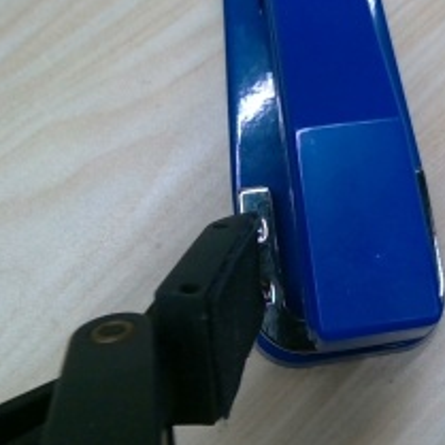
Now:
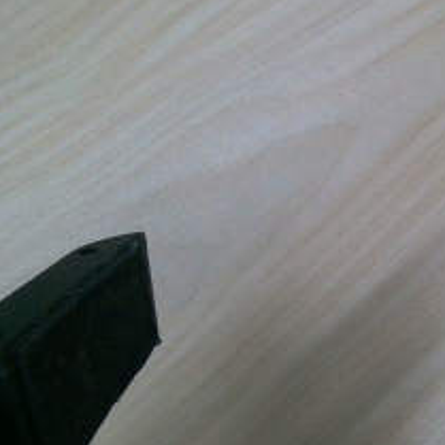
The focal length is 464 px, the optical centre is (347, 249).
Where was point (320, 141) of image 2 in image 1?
[139, 154]
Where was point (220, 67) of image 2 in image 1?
[35, 88]
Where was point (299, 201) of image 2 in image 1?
[118, 216]
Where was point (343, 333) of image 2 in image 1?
hidden
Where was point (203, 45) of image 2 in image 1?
[17, 69]
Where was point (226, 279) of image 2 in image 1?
[46, 300]
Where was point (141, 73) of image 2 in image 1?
out of view
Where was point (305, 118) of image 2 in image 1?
[123, 132]
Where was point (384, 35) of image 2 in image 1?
[203, 41]
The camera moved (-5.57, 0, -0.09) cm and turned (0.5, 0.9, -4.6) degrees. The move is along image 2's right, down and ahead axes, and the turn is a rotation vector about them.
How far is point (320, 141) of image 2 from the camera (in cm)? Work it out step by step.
In image 1: (139, 154)
Lens distortion: small
With the camera's turn undone = (139, 154) rotated by (-0.5, -0.9, 4.6) degrees = (139, 141)
Parallax in x = 139 - 320 = -181 px
Pixels from centre = 139 - 347 = -208 px
Depth = (focal length · move right - pixels from centre · move ahead) / parallax = (464 · (-5.57) - (-208) · (-0.09)) / (-181) = (-2584.48 - 18.72) / (-181) = -2603.2 / (-181) = 14.4 cm
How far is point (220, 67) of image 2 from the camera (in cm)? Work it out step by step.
In image 1: (35, 88)
Lens distortion: small
With the camera's turn undone = (35, 88) rotated by (-0.5, -0.9, 4.6) degrees = (39, 66)
Parallax in x = 39 - 220 = -181 px
Pixels from centre = 39 - 347 = -308 px
Depth = (focal length · move right - pixels from centre · move ahead) / parallax = (464 · (-5.57) - (-308) · (-0.09)) / (-181) = (-2584.48 - 27.72) / (-181) = -2612.2 / (-181) = 14.4 cm
